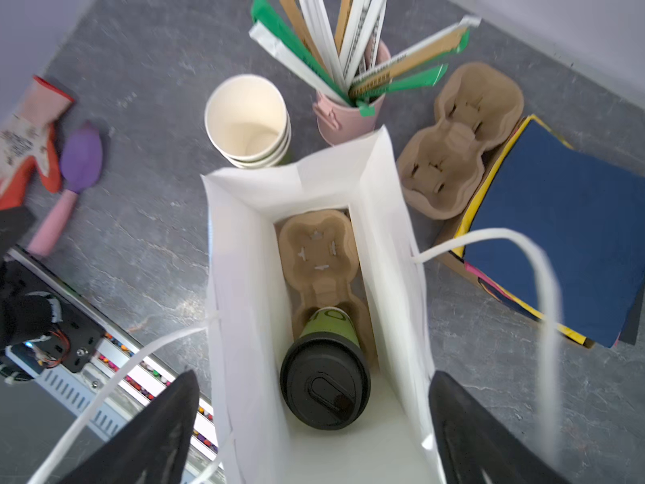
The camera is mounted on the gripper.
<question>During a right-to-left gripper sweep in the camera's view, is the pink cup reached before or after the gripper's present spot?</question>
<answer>Before.</answer>
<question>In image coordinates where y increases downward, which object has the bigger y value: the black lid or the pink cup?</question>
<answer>The black lid.</answer>
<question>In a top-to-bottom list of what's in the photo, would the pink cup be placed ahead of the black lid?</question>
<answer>Yes.</answer>
